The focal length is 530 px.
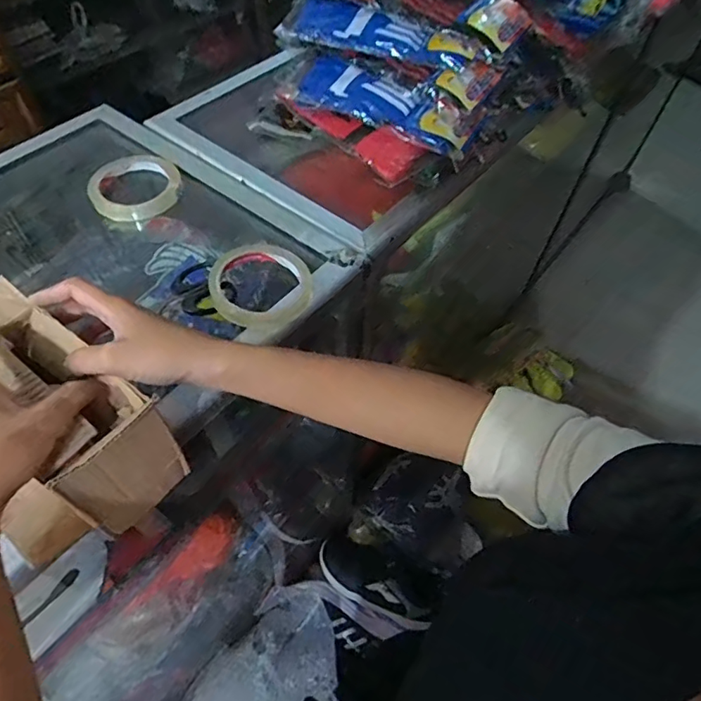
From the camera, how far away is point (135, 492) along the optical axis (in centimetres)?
39.0

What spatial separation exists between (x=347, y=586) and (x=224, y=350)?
2.671 feet

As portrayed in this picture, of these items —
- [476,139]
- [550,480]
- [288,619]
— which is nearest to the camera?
[550,480]

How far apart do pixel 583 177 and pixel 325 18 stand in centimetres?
175.2

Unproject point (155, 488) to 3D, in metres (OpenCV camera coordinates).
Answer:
(-0.153, 0.109, 0.415)

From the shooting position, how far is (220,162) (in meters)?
0.650

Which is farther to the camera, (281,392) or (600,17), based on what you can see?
(600,17)

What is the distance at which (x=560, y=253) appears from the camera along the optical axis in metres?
2.086

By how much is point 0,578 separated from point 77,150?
169.6 centimetres

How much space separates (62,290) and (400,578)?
0.864m

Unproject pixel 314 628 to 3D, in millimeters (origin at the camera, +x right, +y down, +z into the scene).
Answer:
(-64, 500, 946)

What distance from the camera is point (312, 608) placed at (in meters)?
0.985

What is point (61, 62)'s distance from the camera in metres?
1.646

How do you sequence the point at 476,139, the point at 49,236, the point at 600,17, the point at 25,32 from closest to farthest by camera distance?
1. the point at 476,139
2. the point at 600,17
3. the point at 25,32
4. the point at 49,236

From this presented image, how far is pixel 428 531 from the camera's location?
41.86 inches

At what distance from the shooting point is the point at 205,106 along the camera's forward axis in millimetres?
703

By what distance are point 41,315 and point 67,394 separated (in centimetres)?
9.7

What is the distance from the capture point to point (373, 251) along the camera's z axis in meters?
0.581

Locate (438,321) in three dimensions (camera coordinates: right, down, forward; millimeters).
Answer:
(239, -80, 1437)

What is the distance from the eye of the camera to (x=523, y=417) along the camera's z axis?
37.8 centimetres

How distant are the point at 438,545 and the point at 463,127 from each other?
0.790 meters

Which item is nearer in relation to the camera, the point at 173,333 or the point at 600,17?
the point at 173,333

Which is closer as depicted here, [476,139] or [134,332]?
[134,332]
